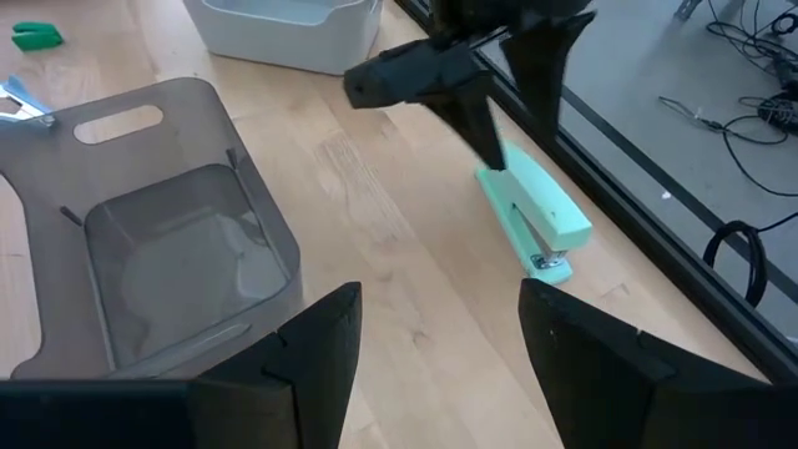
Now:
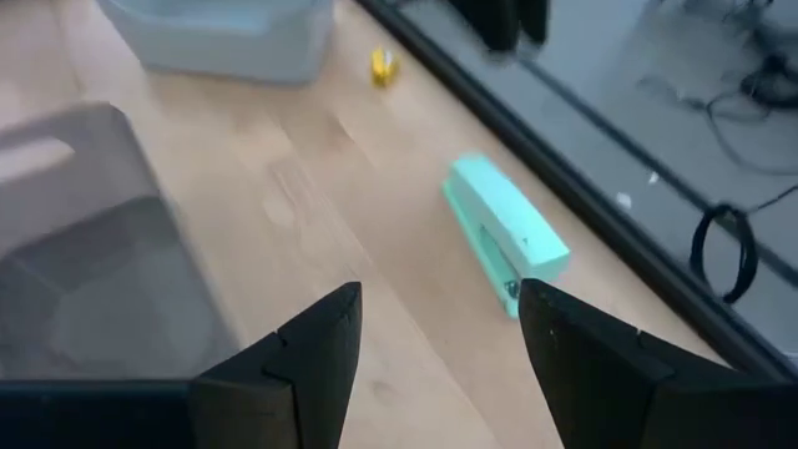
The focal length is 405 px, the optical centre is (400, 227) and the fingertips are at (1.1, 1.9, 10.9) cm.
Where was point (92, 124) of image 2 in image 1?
[188, 94]
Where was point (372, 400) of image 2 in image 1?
[412, 348]
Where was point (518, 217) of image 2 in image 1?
[546, 194]
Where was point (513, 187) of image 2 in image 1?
[542, 170]
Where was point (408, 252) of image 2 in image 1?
[444, 225]
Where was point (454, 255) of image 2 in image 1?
[485, 230]
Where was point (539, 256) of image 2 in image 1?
[565, 227]
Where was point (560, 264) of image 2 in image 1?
[584, 236]
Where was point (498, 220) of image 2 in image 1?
[529, 196]
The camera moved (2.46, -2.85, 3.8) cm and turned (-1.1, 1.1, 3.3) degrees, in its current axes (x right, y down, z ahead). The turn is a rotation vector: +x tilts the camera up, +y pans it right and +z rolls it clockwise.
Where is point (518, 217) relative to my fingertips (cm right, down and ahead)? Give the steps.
Same point in image 1: (546, 194)
Lens distortion: small
With the camera's turn undone = (546, 194) rotated by (1.1, -1.1, -3.3) degrees = (535, 178)
Shift in y = 178 − 217 = -39 px
Pixels from centre = 178 − 227 = -49 px
Depth = (focal length × move down − pixels from centre × move ahead) / shift = (405 × (-2.85) − (-49) × 3.8) / (-39) = (-1154.25 − (-186.2)) / (-39) = -968.05 / (-39) = 24.8 cm
Right of the camera = (x − centre x) × depth / focal length = (518 − 400) × 24.8 / 405 = 7.2 cm
Down from the camera = (y − centre y) × depth / focal length = (217 − 227) × 24.8 / 405 = -0.6 cm
Offset = (right, down, depth) − fingertips = (7.2, -0.6, 24.8) − (1.1, 1.9, 10.9) = (6.1, -2.5, 13.9) cm
Would the fingertips close on that exact spot? no
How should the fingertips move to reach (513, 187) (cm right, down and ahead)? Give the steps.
Same point in image 1: (542, 170)
Lens distortion: small
With the camera's turn undone = (542, 170) rotated by (1.1, -1.1, -3.3) degrees = (530, 155)
Shift in y = 155 − 187 = -32 px
Pixels from centre = 155 − 227 = -72 px
Depth = (focal length × move down − pixels from centre × move ahead) / shift = (405 × (-2.85) − (-72) × 3.8) / (-32) = (-1154.25 − (-273.6)) / (-32) = -880.65 / (-32) = 27.5 cm
Right of the camera = (x − centre x) × depth / focal length = (513 − 400) × 27.5 / 405 = 7.7 cm
Down from the camera = (y − centre y) × depth / focal length = (187 − 227) × 27.5 / 405 = -2.7 cm
Offset = (right, down, depth) − fingertips = (7.7, -2.7, 27.5) − (1.1, 1.9, 10.9) = (6.6, -4.6, 16.6) cm
Would the fingertips close on that exact spot? no
